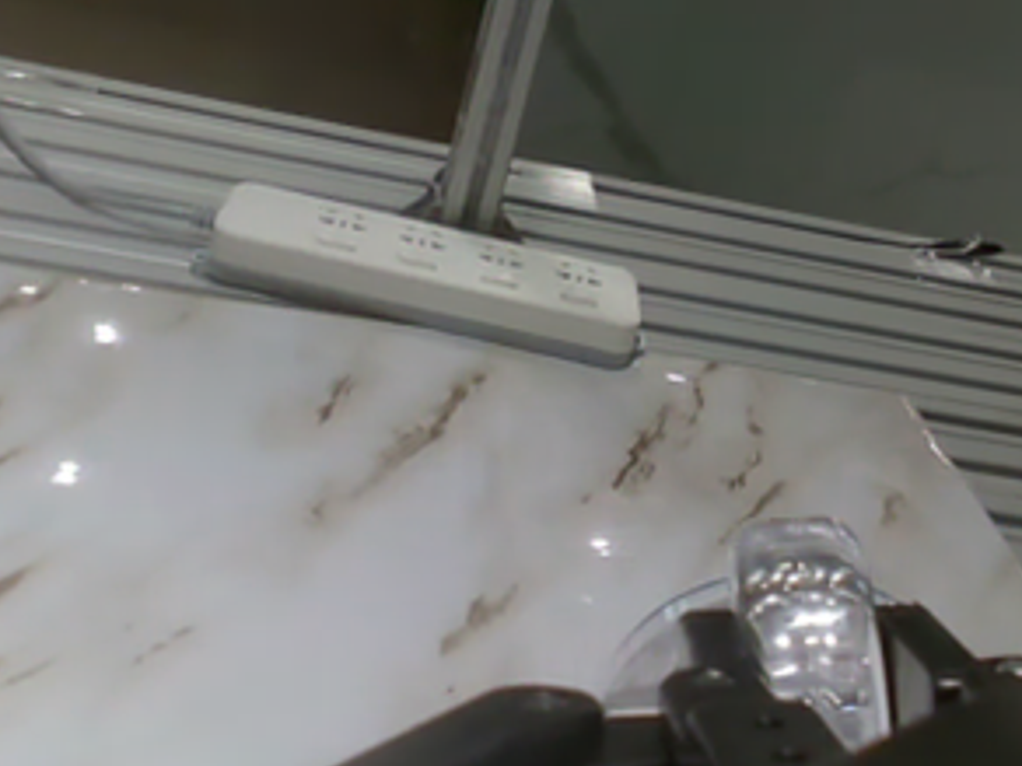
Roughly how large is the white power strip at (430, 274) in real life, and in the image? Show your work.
Physical size ~ 22.0 cm
Opposite edges: (216, 228), (640, 319)
Size in pixels = sqrt((640 - 216)**2 + (319 - 228)**2) = 434 px
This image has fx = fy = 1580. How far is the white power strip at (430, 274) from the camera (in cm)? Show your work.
Depth = focal length * physical size / size in pixels = 1580 * 22.0 / 434 = 80.1 cm
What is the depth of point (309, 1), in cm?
215.3
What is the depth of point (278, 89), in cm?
223.6
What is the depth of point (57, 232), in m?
0.80
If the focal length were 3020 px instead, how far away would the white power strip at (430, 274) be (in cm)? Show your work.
Depth = focal length * physical size / size in pixels = 3020 * 22.0 / 434 = 153.1 cm
